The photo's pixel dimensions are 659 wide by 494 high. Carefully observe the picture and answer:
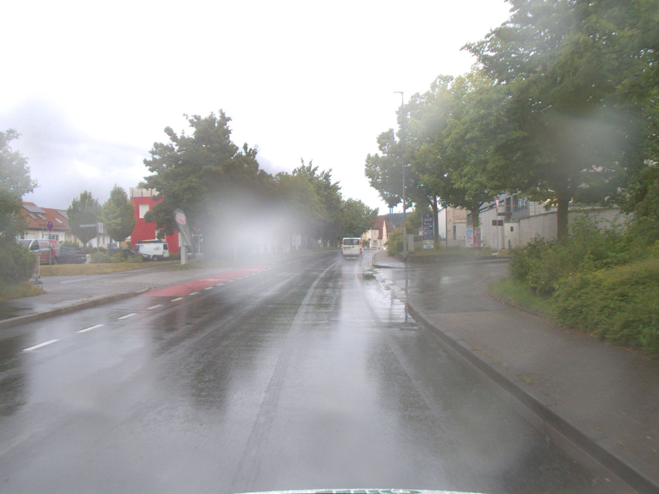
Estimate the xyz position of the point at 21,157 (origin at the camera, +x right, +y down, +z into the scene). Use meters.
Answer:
(-12.92, -3.57, 27.93)

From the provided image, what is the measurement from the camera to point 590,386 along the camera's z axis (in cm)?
647

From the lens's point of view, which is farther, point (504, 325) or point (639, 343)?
point (504, 325)

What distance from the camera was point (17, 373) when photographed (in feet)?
54.0

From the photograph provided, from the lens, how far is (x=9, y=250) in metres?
16.6

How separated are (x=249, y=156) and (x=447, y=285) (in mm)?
28302

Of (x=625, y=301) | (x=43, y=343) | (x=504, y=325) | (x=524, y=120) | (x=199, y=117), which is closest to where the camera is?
(x=625, y=301)

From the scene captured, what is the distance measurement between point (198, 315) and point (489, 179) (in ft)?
91.3

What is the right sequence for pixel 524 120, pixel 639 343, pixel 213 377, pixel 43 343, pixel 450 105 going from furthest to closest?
pixel 450 105 > pixel 524 120 > pixel 43 343 > pixel 639 343 > pixel 213 377

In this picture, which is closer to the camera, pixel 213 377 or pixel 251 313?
pixel 213 377

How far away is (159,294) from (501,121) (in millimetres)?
10900

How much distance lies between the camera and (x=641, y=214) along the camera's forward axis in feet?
26.8

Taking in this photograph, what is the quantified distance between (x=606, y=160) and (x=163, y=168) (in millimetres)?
30843

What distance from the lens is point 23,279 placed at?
19.0 meters

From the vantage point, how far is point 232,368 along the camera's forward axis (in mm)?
8256

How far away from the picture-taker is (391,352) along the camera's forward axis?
942 cm

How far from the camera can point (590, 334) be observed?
974 cm

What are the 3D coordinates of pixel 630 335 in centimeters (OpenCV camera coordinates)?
(394, 110, 870)

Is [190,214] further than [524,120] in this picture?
Yes

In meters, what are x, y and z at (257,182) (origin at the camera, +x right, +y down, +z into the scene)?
(-4.68, -3.98, 43.13)

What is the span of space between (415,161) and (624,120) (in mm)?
23054

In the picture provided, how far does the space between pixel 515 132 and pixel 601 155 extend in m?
2.40

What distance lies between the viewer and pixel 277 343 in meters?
10.2
